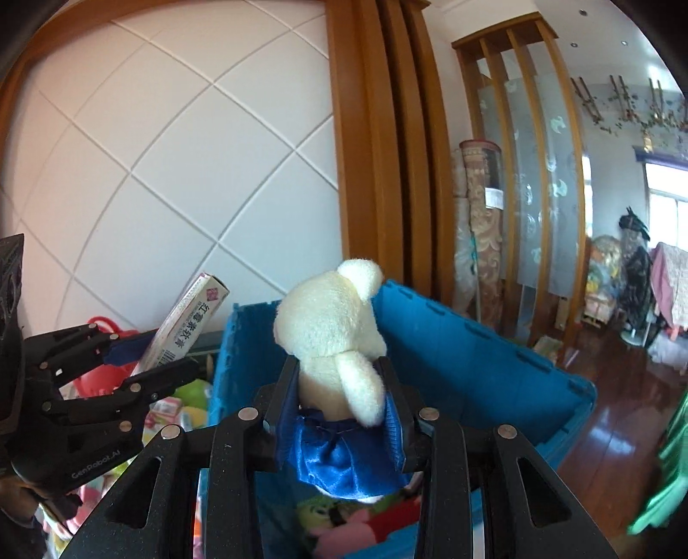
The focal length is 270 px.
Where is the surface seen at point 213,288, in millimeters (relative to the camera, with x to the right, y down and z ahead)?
(-79, -3, 155)

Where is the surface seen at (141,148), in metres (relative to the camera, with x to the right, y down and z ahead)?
(-0.662, -0.485, 0.605)

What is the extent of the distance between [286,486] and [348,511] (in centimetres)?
13.5

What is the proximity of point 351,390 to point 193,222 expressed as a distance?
34.01 inches

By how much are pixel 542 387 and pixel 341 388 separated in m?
0.318

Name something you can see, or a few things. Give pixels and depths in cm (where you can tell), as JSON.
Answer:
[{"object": "open blue crate", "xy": [465, 357], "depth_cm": 40.8}, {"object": "box", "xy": [189, 318], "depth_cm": 14.6}, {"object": "bear", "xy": [331, 314]}]

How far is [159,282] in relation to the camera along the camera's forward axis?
75.2 centimetres

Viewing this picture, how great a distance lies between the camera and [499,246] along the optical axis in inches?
42.76

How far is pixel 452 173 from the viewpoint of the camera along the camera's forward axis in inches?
37.88

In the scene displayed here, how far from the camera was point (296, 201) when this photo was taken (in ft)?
2.922

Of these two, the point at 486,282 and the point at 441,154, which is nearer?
the point at 441,154

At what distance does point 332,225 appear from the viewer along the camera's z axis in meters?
0.965

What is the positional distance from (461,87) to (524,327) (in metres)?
1.476

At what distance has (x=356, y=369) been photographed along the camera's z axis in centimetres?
10.2

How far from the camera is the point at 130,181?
2.039ft

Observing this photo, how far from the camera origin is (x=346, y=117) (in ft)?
2.526

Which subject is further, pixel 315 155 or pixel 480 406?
pixel 315 155

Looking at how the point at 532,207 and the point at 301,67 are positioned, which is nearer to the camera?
the point at 301,67
